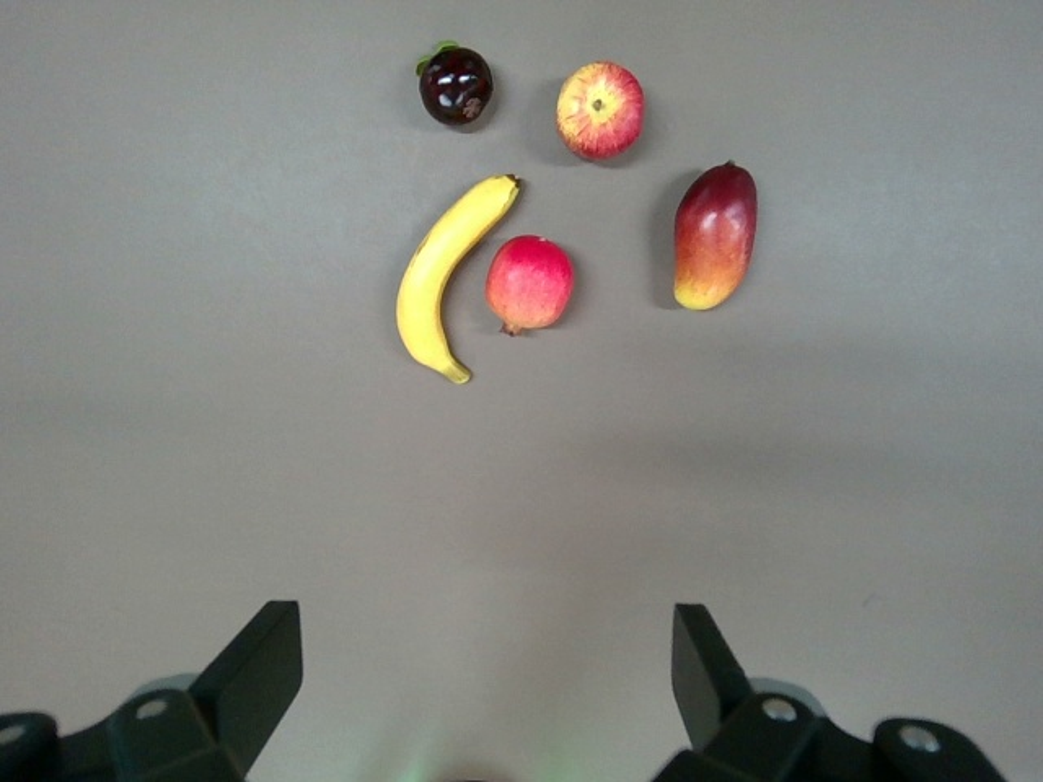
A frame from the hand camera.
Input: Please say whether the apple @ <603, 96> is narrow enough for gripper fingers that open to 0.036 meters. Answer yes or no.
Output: No
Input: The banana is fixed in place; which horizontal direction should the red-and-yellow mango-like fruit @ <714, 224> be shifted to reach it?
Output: Left
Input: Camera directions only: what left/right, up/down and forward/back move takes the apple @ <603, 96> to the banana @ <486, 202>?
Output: Left 0.094 meters, down 0.065 meters, forward 0.056 meters
